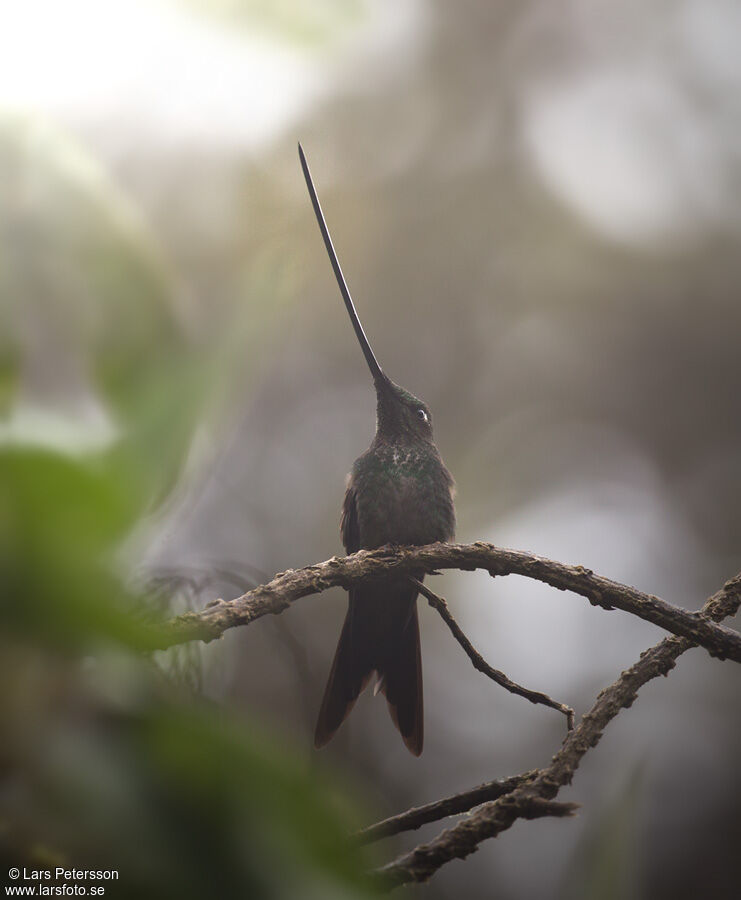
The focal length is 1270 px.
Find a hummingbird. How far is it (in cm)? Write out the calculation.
Pixel: (378, 519)
Opposite edges: (298, 149), (418, 754)
Apparent size = sqrt((418 - 298)**2 + (754 - 149)**2) = 617 px
Actual size ~ 21.5 cm
Distance = focal length * actual size / apparent size = 1270 * 21.5 / 617 = 44.3 cm
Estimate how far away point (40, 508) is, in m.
0.162
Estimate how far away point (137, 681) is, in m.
0.166
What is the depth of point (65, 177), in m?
0.171
